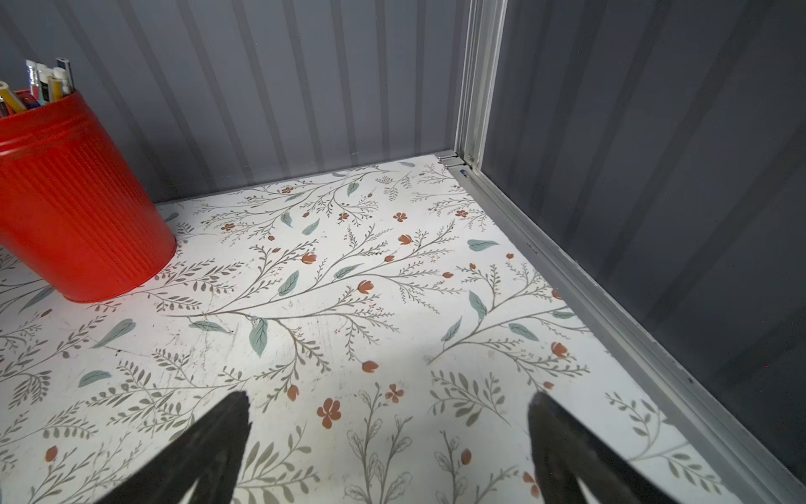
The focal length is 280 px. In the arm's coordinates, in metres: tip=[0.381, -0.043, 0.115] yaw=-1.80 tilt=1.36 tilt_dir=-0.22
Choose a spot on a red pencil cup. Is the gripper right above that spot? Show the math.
Red pencil cup: at (82, 224)
Spot straight below the gripper: (392, 493)
Gap right in the picture ~ -0.257 m
Gap up in the picture ~ 0.156 m
Picture right, in the arm's axes = (cos(yaw), sin(yaw)) = (cos(-1.80), sin(-1.80)) = (-0.227, -0.974)
Picture up, in the arm's axes = (-sin(yaw), cos(yaw)) = (0.974, -0.227)
Move = gap right * picture right + gap up * picture up = -0.257 * (-0.227, -0.974) + 0.156 * (0.974, -0.227) = (0.210, 0.215) m
Goal = tip + move = (0.381, -0.043) + (0.210, 0.215) = (0.591, 0.172) m
Distance to move = sqrt(0.210**2 + 0.215**2) = 0.301 m
Lined up (within 0.02 m)? 0.301 >= 0.02, so no
